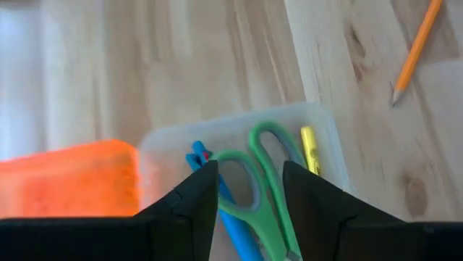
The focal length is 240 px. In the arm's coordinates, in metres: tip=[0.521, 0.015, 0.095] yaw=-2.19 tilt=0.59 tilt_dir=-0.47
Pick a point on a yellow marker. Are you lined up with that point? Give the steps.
Yellow marker: pixel (308, 148)
Spot straight below the gripper: (256, 179)
Gap right in the image ≈ 0.040 m
Gap up in the image ≈ 0.023 m
Image right, in the arm's axes = (cos(yaw), sin(yaw)) = (cos(-2.19), sin(-2.19)) = (-0.580, -0.814)
Image up, in the arm's axes = (-sin(yaw), cos(yaw)) = (0.814, -0.580)
Move = gap right · image right + gap up · image up = 0.040 · (-0.580, -0.814) + 0.023 · (0.814, -0.580) = (-0.004, -0.046) m
Goal = tip + move = (0.521, 0.015) + (-0.004, -0.046) = (0.517, -0.031) m
Distance to move = √((-0.004)² + (-0.046)²) = 0.046 m
Lined up (within 0.02 m)? 0.046 ≥ 0.02, so no
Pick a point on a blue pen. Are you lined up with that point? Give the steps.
Blue pen: pixel (231, 217)
Spot straight below the gripper: (256, 179)
Gap right in the image ≈ -0.019 m
Gap up in the image ≈ -0.027 m
Image right, in the arm's axes = (cos(yaw), sin(yaw)) = (cos(-2.19), sin(-2.19)) = (-0.580, -0.814)
Image up, in the arm's axes = (-sin(yaw), cos(yaw)) = (0.814, -0.580)
Move = gap right · image right + gap up · image up = -0.019 · (-0.580, -0.814) + (-0.027) · (0.814, -0.580) = (-0.011, 0.031) m
Goal = tip + move = (0.521, 0.015) + (-0.011, 0.031) = (0.510, 0.046) m
Distance to move = √((-0.011)² + 0.031²) = 0.033 m
Lined up (within 0.02 m)? 0.033 ≥ 0.02, so no
